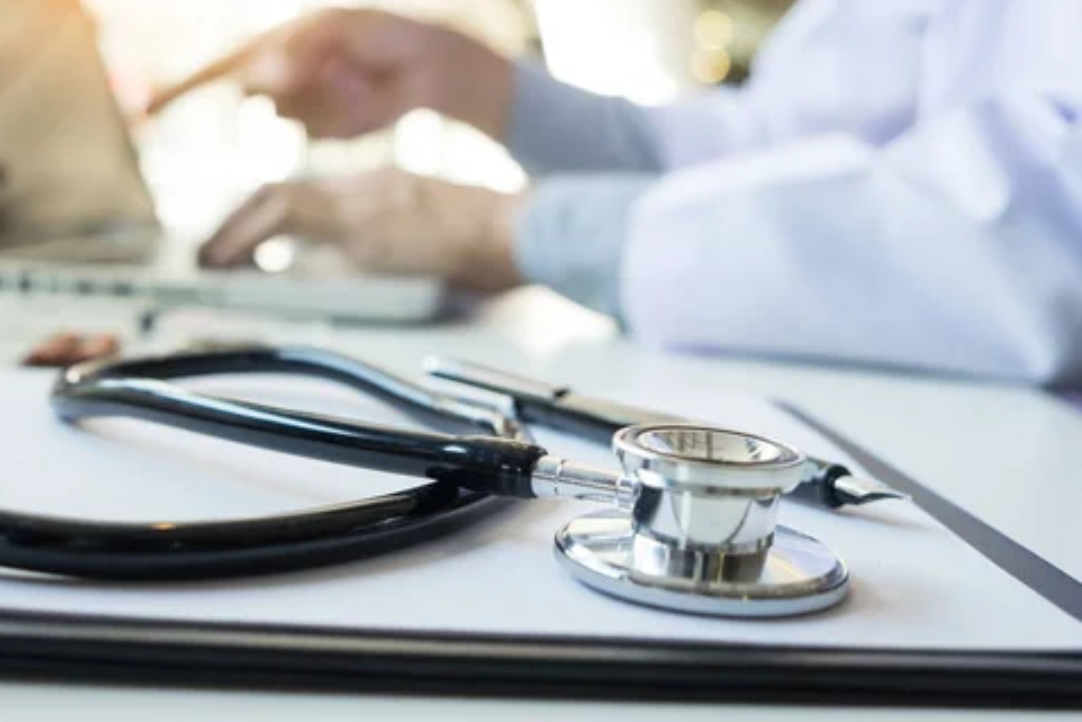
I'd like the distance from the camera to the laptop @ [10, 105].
75.0 cm
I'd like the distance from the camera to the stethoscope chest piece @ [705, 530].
38.2 cm
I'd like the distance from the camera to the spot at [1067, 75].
61.1 cm
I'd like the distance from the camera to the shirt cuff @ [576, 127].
86.0 cm
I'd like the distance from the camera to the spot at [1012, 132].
58.2 cm
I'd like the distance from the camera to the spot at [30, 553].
37.3 cm
